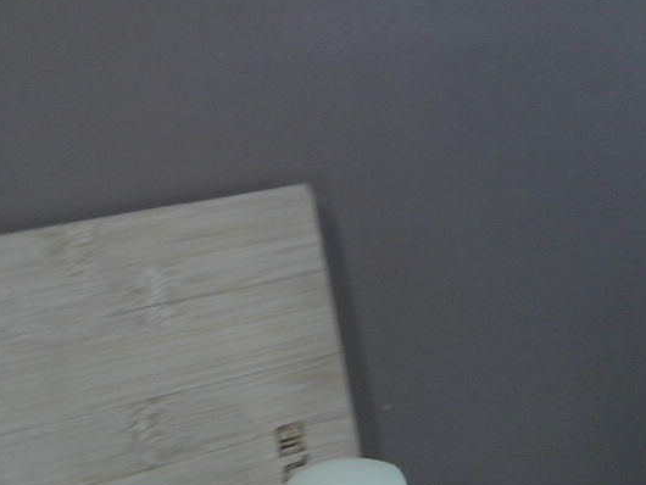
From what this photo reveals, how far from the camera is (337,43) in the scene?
0.248 metres

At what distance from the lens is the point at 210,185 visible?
0.743ft

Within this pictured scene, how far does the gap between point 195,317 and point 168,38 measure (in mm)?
115

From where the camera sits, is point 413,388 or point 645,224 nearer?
point 413,388

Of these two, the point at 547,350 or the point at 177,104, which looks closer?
the point at 177,104

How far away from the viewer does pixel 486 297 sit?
0.816 ft

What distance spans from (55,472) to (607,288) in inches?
9.46

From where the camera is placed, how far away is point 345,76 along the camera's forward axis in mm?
247

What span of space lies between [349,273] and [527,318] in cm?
8.4

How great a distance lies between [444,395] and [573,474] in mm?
70

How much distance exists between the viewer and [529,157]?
263 mm

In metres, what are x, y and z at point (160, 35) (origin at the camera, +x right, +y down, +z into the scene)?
(-0.066, -0.084, 0.231)

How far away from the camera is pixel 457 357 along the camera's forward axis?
24.1 cm

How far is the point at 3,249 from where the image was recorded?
19.0cm

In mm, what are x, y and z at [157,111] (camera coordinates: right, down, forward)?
(-66, -52, 226)

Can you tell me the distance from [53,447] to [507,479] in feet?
0.588

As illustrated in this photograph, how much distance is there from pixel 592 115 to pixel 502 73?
4.9 centimetres

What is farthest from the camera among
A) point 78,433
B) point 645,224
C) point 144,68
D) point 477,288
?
point 645,224

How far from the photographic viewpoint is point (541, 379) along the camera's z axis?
250 mm

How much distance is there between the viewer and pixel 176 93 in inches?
9.01

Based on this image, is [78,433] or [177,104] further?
[177,104]

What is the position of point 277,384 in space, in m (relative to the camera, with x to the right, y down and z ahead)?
(-0.017, 0.052, 0.204)

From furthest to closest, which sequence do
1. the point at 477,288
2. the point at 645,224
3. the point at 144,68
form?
1. the point at 645,224
2. the point at 477,288
3. the point at 144,68
